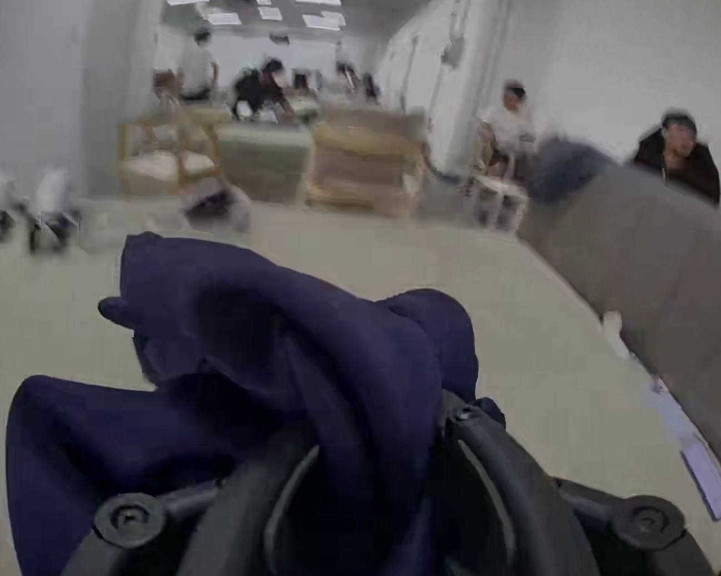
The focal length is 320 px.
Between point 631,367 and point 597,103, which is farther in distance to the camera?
point 597,103

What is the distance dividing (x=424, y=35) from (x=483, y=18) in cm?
241.0

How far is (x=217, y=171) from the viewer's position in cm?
138.3

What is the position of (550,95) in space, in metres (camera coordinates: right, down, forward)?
(1.823, -1.874, 2.316)

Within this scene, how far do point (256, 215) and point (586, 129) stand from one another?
2608mm

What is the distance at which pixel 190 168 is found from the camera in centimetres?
123.4

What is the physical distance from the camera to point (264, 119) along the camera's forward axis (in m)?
2.412

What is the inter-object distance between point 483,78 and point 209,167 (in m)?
3.122

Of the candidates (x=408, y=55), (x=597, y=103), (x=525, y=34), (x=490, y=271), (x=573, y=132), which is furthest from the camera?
(x=408, y=55)

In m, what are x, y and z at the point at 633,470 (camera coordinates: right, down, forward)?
(0.392, 0.285, 0.300)

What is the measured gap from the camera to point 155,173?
1.182 m

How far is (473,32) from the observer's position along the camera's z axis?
2626 millimetres

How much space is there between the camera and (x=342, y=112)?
3.559 ft

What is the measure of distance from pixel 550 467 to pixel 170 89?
7.250m

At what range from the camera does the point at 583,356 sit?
1.695ft

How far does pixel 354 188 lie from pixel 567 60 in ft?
8.680

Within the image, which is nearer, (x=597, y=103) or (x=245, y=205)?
(x=245, y=205)

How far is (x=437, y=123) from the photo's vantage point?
3691 millimetres

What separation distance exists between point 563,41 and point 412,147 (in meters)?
2.661

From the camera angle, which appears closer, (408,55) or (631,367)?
(631,367)

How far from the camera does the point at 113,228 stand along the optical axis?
25.22 inches

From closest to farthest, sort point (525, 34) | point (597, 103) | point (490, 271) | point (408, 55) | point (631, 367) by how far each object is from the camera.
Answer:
point (631, 367) → point (490, 271) → point (597, 103) → point (525, 34) → point (408, 55)

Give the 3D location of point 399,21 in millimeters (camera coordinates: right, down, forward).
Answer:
(769, -6271, 5654)
